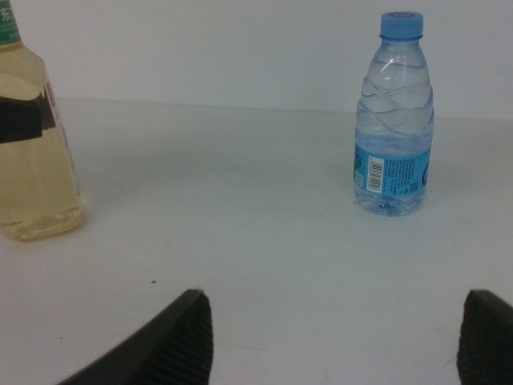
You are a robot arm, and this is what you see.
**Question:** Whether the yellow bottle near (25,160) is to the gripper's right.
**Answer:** Nope.

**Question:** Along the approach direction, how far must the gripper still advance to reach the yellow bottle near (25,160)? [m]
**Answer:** About 0.24m.

